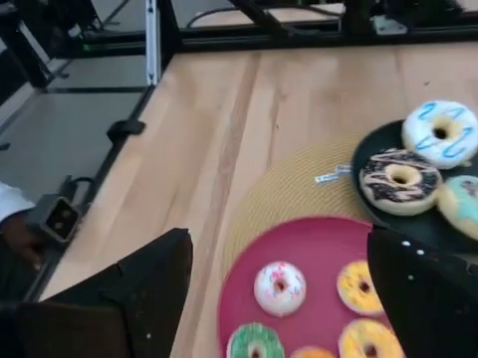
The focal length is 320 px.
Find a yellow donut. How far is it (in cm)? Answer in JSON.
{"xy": [357, 288], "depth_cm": 29.0}
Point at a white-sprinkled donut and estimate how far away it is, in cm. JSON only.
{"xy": [442, 130], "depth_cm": 37.7}
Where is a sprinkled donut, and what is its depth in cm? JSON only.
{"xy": [400, 179], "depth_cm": 35.7}
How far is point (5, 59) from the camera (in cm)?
213.5
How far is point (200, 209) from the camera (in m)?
0.399
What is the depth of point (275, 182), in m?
0.409
